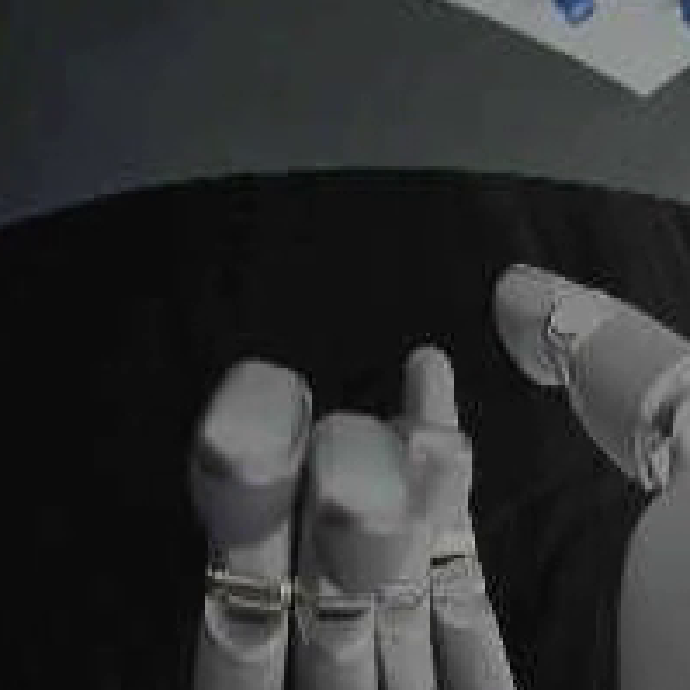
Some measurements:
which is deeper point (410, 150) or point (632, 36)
point (410, 150)
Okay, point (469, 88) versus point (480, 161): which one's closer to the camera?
point (469, 88)
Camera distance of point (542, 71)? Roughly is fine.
about 279 millimeters
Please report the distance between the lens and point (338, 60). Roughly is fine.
about 239 millimeters
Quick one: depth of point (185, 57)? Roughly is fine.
about 206 millimeters
